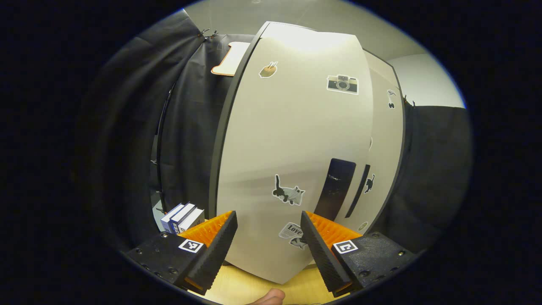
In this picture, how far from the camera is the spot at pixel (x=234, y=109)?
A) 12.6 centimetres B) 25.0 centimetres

B

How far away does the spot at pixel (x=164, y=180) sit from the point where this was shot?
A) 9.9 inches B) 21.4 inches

B

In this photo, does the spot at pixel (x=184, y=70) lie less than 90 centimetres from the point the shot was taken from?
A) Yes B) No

A

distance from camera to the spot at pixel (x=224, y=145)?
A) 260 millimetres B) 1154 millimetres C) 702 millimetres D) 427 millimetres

A

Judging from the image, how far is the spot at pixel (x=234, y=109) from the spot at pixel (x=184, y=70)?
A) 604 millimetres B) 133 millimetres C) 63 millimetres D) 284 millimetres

A

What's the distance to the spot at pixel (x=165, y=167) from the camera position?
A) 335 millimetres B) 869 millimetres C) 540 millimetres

C

